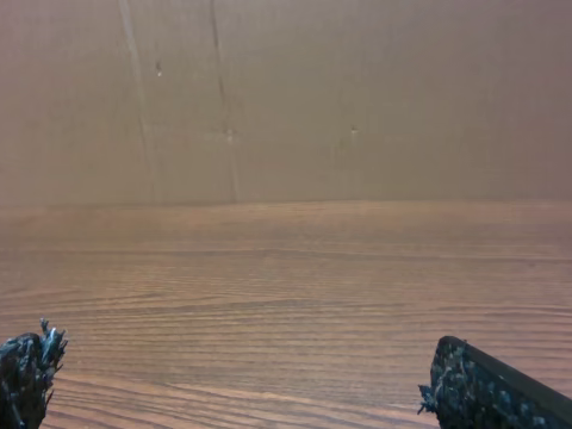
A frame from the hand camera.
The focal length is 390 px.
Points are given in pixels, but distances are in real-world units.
**Question:** The point at (155, 153) from the point at (132, 248), distance?
**Answer:** Roughly 0.188 metres

**Question:** Give an estimate of the distance between the point at (99, 201) and the point at (204, 215).
**Answer:** Roughly 0.229 metres

**Question:** How far is the point at (340, 367) to the point at (535, 123)?
**Answer:** Roughly 0.449 metres

**Question:** From where this photo was taken, how far away is the point at (535, 123)?
**Answer:** Roughly 0.558 metres

**Question:** How far away does the point at (155, 153) sit from the point where this was shot?
**Answer:** Roughly 0.641 metres

**Question:** For this image, is the camera closer to the point at (132, 248) or not, when compared with the point at (99, 201)? Write 1 for yes and 0 for no.
**Answer:** 1

**Question:** Between the point at (340, 367) and the point at (113, 120), which is nearer the lens?
**Answer:** The point at (340, 367)

